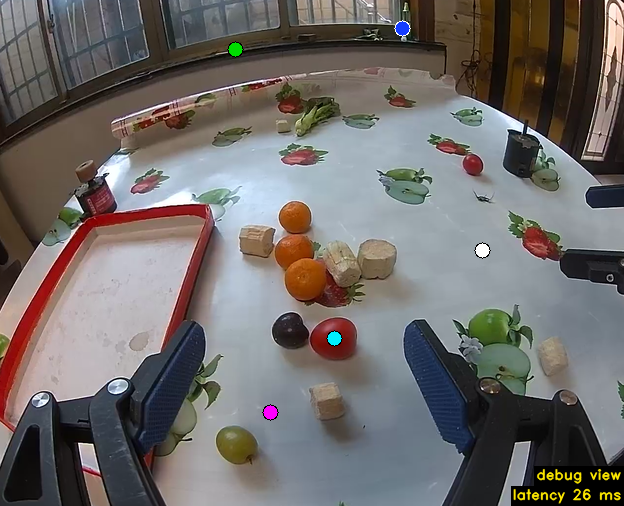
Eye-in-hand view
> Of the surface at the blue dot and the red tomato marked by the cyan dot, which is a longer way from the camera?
surface at the blue dot
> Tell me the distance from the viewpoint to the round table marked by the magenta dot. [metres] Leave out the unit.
0.193
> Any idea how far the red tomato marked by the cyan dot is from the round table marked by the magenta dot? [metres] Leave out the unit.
0.071
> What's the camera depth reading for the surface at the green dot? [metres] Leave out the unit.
1.143
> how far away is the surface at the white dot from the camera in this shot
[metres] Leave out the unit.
0.290
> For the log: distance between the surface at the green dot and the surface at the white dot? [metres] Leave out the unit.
1.380
